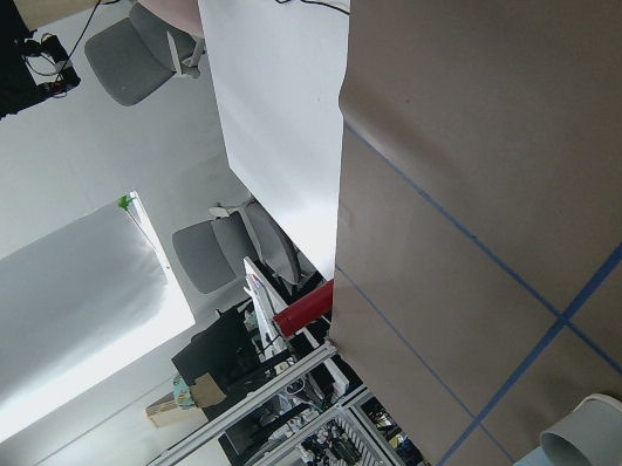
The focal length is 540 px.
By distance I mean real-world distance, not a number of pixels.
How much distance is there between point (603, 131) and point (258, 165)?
3.798ft

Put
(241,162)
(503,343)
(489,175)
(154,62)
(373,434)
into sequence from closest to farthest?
(489,175)
(503,343)
(241,162)
(373,434)
(154,62)

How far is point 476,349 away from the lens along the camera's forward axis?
82.3 cm

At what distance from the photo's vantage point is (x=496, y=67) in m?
0.513

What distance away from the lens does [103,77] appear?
223.9 cm

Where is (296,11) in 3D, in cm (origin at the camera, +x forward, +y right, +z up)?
(95.7, -2.5, 39.3)

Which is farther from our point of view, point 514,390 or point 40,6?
point 40,6

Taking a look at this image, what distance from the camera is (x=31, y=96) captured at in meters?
1.123

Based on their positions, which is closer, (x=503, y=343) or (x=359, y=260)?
(x=503, y=343)

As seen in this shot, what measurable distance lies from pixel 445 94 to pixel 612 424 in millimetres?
401

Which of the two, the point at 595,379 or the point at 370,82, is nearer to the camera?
the point at 595,379

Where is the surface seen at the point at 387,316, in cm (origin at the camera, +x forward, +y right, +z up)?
(104.6, 14.7, -16.1)

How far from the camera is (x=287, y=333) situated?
133.9cm

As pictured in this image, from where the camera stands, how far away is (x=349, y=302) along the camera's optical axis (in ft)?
3.862

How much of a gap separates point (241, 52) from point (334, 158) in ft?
1.142

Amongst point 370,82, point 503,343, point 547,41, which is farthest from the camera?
point 503,343

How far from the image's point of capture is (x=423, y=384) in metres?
1.069

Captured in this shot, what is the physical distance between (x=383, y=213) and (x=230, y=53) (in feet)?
2.219

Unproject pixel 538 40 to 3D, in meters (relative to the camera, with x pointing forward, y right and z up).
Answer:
(0.460, 0.192, 0.163)

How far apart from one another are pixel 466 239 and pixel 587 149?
239 mm

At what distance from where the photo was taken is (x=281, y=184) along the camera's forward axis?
57.43 inches

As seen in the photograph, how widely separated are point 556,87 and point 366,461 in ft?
6.088

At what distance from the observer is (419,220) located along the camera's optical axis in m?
0.766
